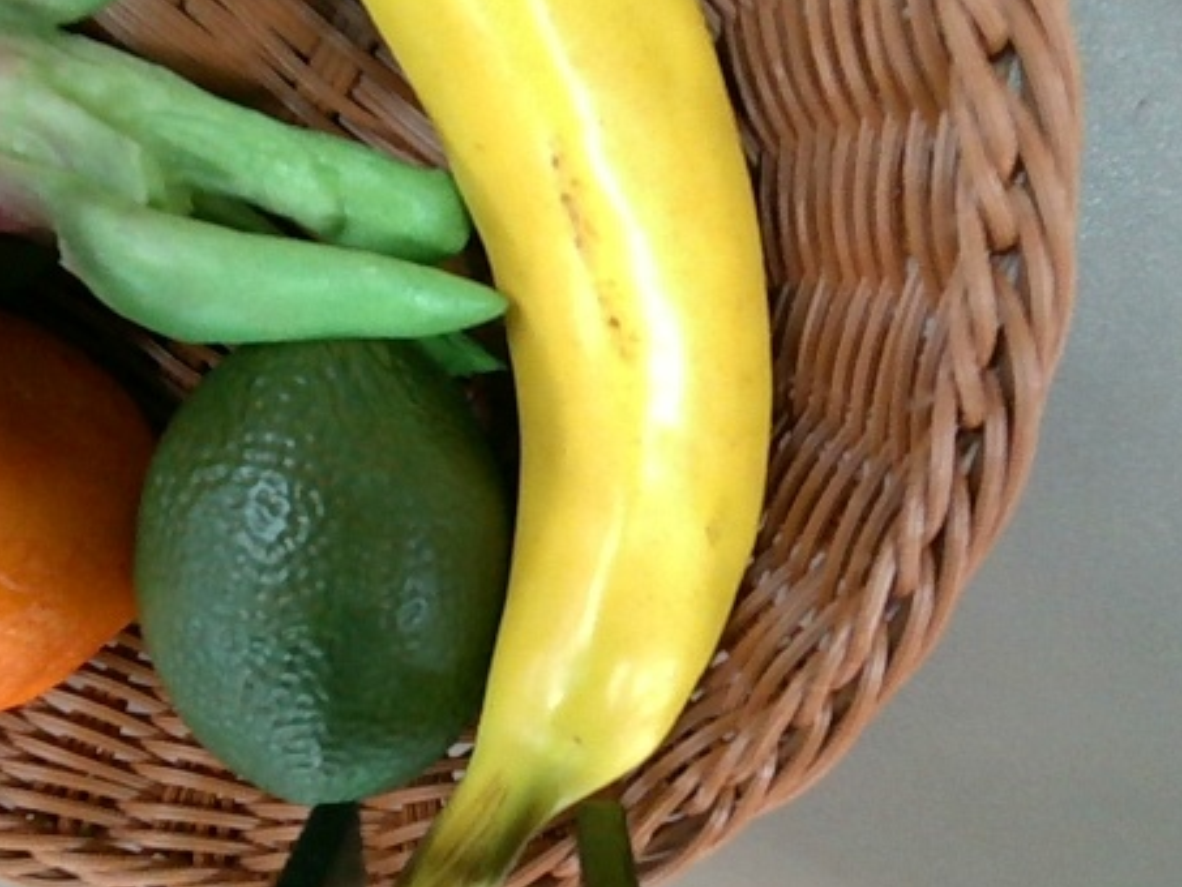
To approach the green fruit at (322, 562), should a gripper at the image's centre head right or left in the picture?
Left
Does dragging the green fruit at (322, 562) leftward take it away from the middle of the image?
Yes
